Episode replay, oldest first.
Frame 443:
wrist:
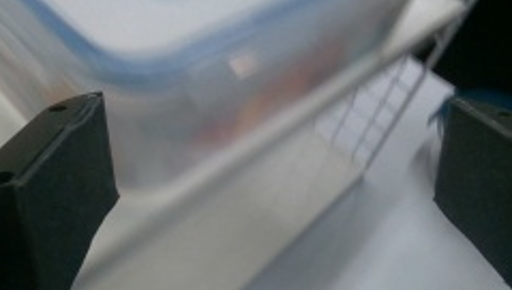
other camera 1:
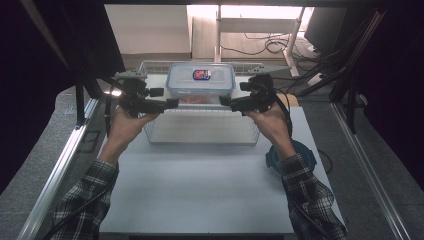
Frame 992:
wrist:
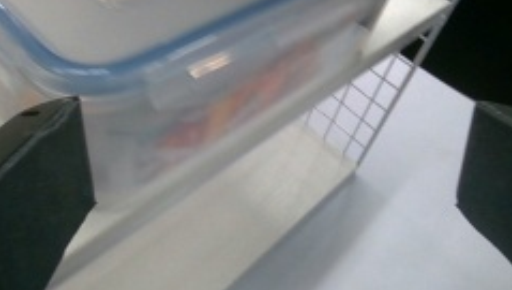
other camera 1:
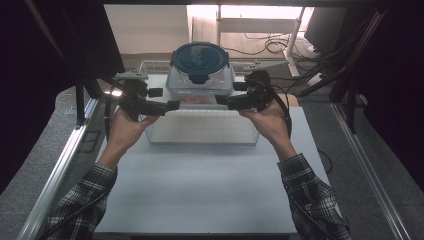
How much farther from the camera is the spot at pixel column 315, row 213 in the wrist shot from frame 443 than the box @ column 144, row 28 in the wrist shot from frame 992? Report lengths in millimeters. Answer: 274 mm
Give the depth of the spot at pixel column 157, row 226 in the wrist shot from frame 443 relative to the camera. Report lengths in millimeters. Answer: 161 mm
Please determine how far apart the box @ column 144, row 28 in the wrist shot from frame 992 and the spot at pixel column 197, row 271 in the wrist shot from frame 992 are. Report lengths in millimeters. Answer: 255 mm
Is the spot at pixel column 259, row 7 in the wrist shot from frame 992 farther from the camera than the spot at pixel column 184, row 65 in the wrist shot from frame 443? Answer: yes
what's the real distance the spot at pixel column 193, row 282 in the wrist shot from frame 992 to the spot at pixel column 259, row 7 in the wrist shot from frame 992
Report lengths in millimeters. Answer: 248 mm
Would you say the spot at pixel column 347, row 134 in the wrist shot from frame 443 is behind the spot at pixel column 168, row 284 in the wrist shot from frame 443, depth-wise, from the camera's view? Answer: yes
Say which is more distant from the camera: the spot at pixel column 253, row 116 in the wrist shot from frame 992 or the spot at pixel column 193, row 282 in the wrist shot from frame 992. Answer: the spot at pixel column 193, row 282 in the wrist shot from frame 992
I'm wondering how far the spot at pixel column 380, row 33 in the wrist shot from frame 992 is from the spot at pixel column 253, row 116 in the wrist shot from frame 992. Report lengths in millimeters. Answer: 115 mm
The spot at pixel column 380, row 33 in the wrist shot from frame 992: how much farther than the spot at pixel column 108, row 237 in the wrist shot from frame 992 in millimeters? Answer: 110 mm
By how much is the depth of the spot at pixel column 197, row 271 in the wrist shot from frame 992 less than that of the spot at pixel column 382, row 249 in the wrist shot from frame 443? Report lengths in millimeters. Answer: 63 mm
